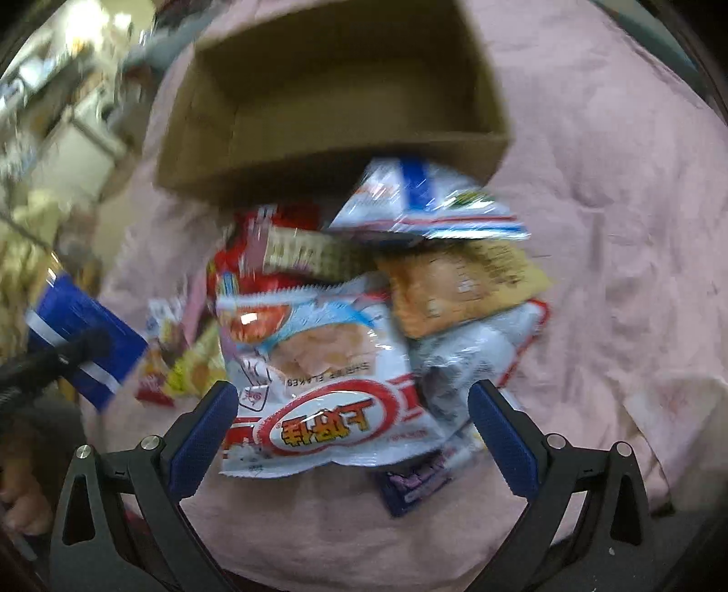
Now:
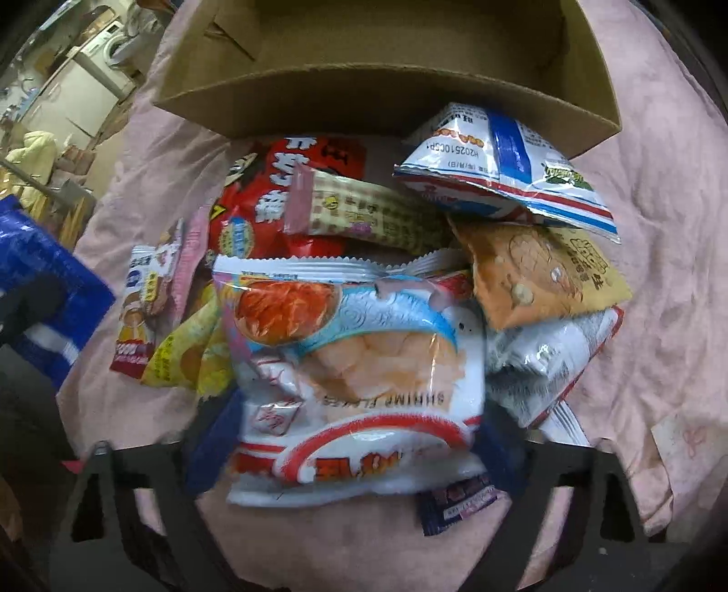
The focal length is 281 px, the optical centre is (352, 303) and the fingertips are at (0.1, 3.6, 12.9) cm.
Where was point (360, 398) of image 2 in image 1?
[311, 376]
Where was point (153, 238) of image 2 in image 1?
[165, 294]
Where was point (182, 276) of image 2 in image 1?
[190, 321]
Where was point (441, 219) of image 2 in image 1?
[370, 257]
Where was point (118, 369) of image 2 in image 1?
[143, 397]
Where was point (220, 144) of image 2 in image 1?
[210, 214]
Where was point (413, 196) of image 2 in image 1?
[350, 240]
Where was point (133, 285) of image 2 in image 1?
[152, 331]
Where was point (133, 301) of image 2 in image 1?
[153, 343]
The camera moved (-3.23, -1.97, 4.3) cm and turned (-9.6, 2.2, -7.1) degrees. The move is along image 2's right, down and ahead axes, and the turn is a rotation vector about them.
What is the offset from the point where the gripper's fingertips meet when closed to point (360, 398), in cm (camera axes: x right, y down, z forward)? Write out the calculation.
Match in image 1: (311, 376)
Lens distortion: small
Without the rotation = (311, 376) rotated by (9.6, -2.2, 7.1) degrees = (296, 322)
Disparity in y = 322 − 398 = -76 px
Pixels from centre = 322 − 303 = 19 px
Depth = (focal length × move down − pixels from centre × move ahead) ÷ disparity = (281 × (-1.97) − 19 × 4.3) ÷ (-76) = (-553.57 − 81.7) ÷ (-76) = -635.27 ÷ (-76) = 8.4 cm
Right of the camera ≈ 0.2 cm
Down from the camera ≈ 3.0 cm
From the fingertips = (right, down, depth) − fingertips = (0.2, 3.0, 8.4) − (0.1, 3.6, 12.9) = (0.1, -0.6, -4.5) cm
Between the fingers? no
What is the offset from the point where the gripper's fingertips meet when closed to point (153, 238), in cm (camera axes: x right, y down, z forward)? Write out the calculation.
Match in image 1: (165, 294)
Lens distortion: too large to triangulate
Estimated depth ≈ 18.7 cm
Right of the camera ≈ -16.7 cm
Down from the camera ≈ -5.4 cm
From the fingertips = (right, down, depth) − fingertips = (-16.7, -5.4, 18.7) − (0.1, 3.6, 12.9) = (-16.8, -9.0, 5.8) cm
Between the fingers? no
